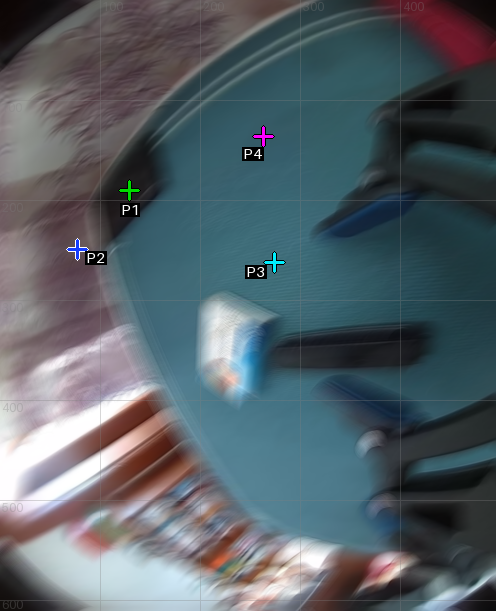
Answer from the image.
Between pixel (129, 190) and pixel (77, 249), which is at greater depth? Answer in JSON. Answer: {"result": "pixel (77, 249)"}
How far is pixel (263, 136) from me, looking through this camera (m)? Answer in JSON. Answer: {"result_m": 0.128}
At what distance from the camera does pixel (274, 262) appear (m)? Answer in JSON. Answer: {"result_m": 0.160}
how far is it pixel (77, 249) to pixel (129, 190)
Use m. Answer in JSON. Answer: {"result_m": 0.179}
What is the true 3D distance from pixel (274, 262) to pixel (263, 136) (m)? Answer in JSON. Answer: {"result_m": 0.092}
